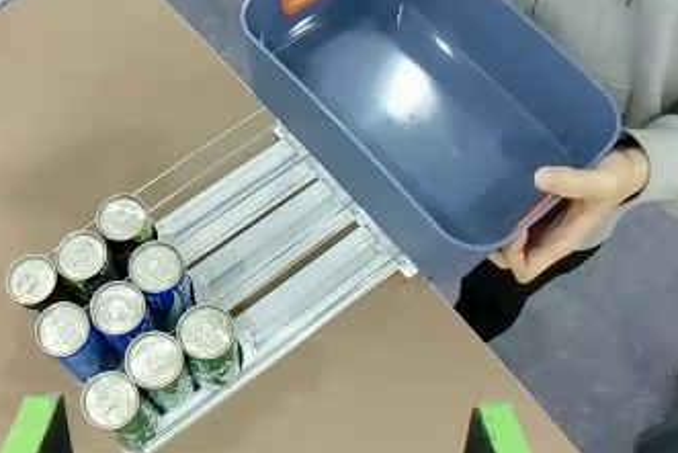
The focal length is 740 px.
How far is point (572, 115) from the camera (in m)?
0.594
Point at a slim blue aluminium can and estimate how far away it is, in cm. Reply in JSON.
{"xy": [117, 308], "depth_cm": 65.8}
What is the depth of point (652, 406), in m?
1.590
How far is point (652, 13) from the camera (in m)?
0.518
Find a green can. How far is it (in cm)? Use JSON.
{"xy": [207, 337], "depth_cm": 64.6}
